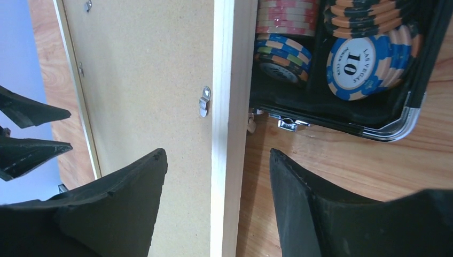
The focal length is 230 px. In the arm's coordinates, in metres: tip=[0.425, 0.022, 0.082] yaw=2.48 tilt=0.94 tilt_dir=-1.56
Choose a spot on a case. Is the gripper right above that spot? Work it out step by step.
Case: at (378, 118)
Going straight down, the gripper lands at: (268, 136)
Gap right in the picture ≈ 0.083 m
Gap up in the picture ≈ 0.028 m
Picture right, in the arm's axes = (cos(yaw), sin(yaw)) = (cos(2.48), sin(2.48)) = (-0.789, 0.614)
Picture up, in the arm's axes = (-sin(yaw), cos(yaw)) = (-0.614, -0.789)
Move = gap right × picture right + gap up × picture up = 0.083 × (-0.789, 0.614) + 0.028 × (-0.614, -0.789) = (-0.083, 0.029) m
Goal = tip + move = (0.425, 0.022) + (-0.083, 0.029) = (0.342, 0.051) m
Distance to move = √((-0.083)² + 0.029²) = 0.088 m
Lined up (within 0.02 m)? 0.088 ≥ 0.02, so no
